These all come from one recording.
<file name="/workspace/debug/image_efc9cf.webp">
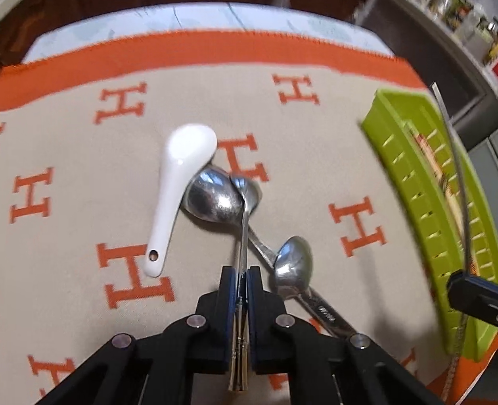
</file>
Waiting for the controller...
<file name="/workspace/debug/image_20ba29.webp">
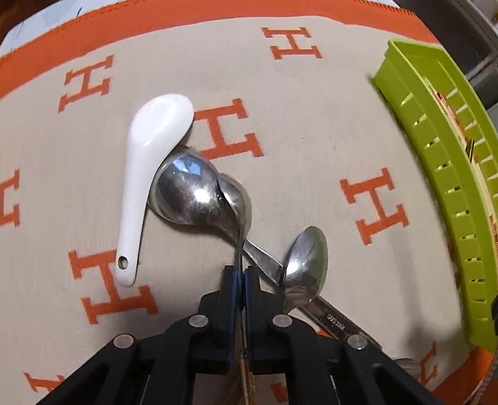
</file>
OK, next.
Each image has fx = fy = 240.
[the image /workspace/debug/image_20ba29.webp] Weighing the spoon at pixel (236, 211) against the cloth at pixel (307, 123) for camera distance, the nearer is the spoon.
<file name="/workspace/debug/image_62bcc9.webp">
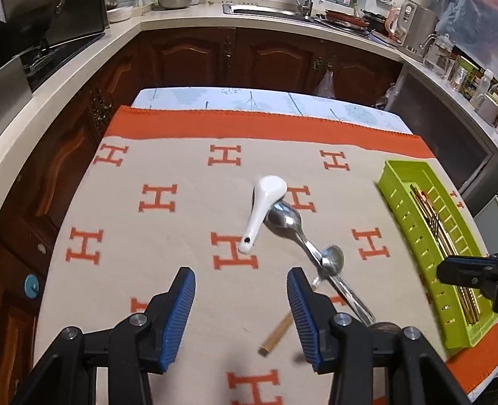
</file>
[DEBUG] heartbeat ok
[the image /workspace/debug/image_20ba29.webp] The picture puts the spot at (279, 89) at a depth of 16 centimeters.
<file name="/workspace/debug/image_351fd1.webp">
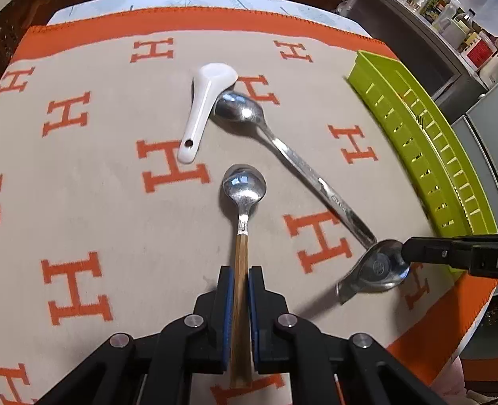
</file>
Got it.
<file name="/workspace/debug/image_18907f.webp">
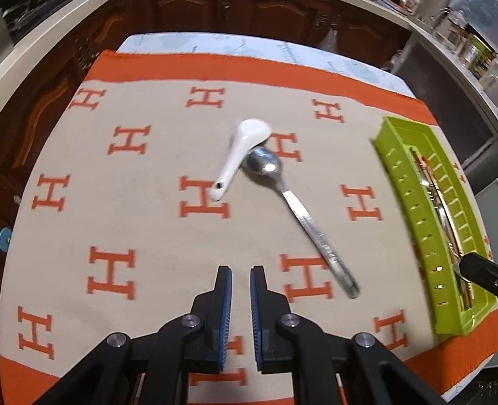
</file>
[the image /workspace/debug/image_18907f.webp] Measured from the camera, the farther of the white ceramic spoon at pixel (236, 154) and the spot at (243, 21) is the spot at (243, 21).
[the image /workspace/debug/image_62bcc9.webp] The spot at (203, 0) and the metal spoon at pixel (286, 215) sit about 133 centimeters from each other.
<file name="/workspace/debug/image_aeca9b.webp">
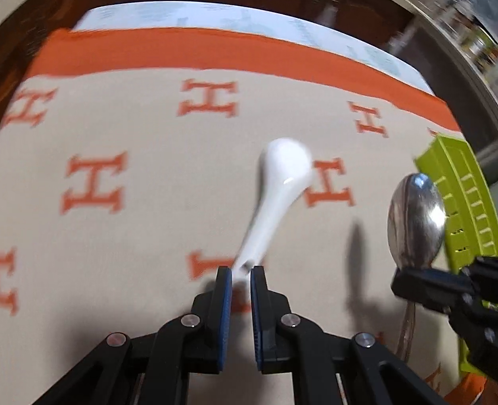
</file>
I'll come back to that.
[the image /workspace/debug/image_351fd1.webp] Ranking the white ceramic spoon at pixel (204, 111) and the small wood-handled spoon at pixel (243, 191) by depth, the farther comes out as the white ceramic spoon.
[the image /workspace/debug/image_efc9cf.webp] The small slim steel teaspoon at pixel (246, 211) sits 16 centimeters from the camera.
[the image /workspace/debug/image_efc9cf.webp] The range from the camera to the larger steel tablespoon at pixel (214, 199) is 16 centimeters.
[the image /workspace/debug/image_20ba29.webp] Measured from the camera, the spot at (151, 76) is 15 centimeters away.
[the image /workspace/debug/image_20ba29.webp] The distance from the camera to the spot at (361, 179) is 15 centimeters.
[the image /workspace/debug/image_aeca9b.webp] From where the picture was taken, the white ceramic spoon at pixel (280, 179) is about 16 centimeters away.
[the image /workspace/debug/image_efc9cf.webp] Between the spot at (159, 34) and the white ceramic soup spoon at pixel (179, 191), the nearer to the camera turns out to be the white ceramic soup spoon at pixel (179, 191).
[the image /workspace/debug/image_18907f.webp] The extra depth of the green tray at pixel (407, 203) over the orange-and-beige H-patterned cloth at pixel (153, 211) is 5 centimeters.
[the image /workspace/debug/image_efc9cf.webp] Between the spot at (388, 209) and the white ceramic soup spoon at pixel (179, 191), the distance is 18 centimeters.
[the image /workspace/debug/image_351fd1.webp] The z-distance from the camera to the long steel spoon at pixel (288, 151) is 19 centimeters.
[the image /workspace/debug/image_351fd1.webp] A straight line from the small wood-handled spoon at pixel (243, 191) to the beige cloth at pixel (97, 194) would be 10 centimeters long.
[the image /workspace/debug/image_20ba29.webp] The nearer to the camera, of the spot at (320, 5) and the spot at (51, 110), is the spot at (51, 110).
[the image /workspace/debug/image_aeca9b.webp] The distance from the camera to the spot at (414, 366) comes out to 15 centimeters.
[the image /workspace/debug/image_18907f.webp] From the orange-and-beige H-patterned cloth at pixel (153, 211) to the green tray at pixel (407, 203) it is 29 centimeters.
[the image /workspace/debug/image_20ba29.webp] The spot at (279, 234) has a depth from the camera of 14 centimeters.
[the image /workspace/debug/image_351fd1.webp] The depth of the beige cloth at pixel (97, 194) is 14 centimeters.
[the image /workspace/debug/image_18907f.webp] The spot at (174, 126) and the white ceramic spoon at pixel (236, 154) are 9 centimeters apart.
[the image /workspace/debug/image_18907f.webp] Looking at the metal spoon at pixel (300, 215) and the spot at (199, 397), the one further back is the metal spoon at pixel (300, 215).
